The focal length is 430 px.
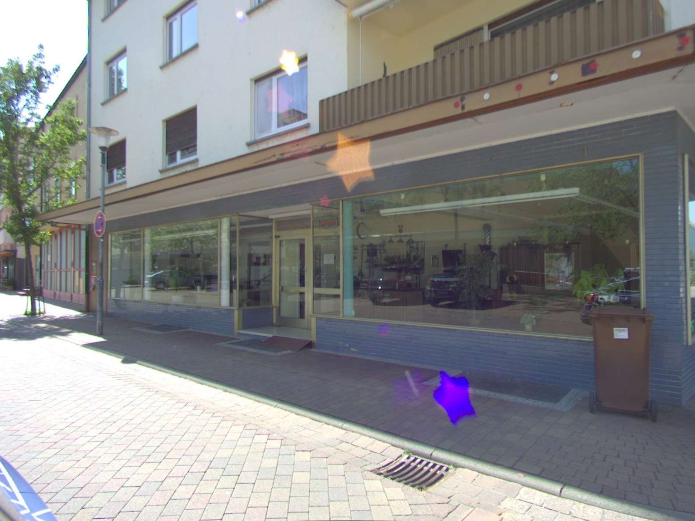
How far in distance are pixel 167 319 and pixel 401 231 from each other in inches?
260

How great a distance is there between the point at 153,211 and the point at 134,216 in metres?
1.10

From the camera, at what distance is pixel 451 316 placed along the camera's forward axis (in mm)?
11318

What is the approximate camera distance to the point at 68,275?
66.4ft

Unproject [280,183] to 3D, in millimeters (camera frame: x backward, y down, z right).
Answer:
(-8540, -1488, -1321)

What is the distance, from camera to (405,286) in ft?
33.4

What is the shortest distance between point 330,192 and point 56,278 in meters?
20.7

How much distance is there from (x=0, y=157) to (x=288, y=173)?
481 inches

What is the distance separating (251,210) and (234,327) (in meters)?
2.59

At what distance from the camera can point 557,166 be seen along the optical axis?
5.44 metres

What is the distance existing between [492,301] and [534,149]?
502cm

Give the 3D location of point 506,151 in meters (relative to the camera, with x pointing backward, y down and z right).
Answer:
(-5.83, -1.43, 2.14)

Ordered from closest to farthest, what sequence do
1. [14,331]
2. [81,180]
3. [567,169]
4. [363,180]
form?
[567,169]
[363,180]
[14,331]
[81,180]

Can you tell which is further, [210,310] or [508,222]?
[508,222]

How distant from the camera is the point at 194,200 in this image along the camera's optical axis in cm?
1067

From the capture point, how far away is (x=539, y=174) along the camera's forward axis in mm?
5761

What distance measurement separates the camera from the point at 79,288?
18.6 meters

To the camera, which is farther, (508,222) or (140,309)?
(140,309)

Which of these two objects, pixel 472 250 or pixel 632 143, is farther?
pixel 472 250

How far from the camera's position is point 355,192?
292 inches

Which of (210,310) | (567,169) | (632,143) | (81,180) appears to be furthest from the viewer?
(81,180)

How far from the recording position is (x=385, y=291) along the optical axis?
10314 millimetres

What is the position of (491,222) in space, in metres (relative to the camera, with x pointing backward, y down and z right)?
(-11.32, -0.98, 3.78)
